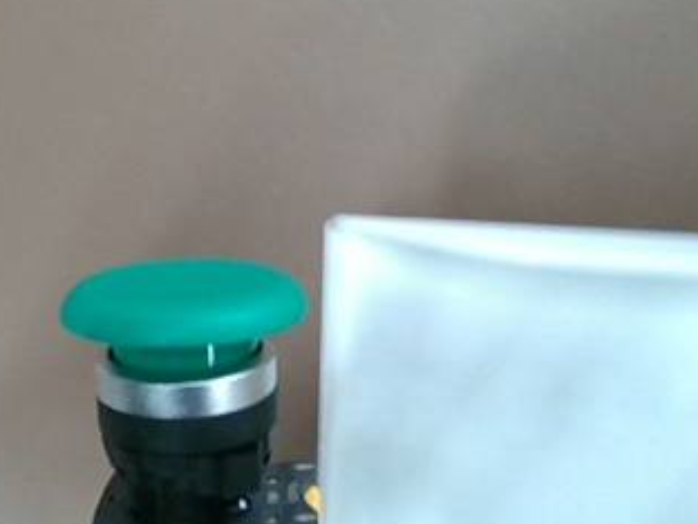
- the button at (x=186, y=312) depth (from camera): 5.2 inches
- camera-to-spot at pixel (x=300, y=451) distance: 18.2 inches
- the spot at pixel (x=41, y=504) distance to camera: 18.9 inches
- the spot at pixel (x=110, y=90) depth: 16.6 inches
